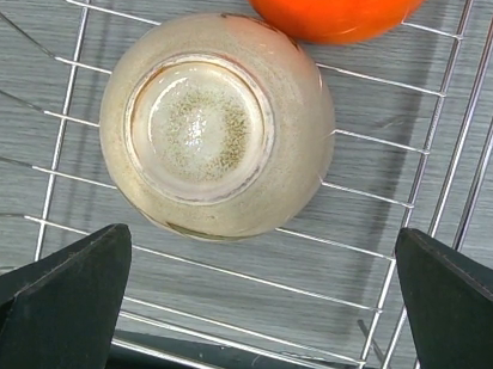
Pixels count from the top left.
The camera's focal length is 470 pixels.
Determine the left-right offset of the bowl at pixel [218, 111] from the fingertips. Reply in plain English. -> Laterally, the bowl at pixel [218, 111] lies away from the gripper tips by 0.018 metres to the left.
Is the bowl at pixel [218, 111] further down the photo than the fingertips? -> No.
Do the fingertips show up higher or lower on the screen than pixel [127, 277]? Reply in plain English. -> In the image, the fingertips appear higher than pixel [127, 277].
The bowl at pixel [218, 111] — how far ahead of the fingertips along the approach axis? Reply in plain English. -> Looking down the gripper's axis, the fingertips are behind the bowl at pixel [218, 111] by 0.058 metres.
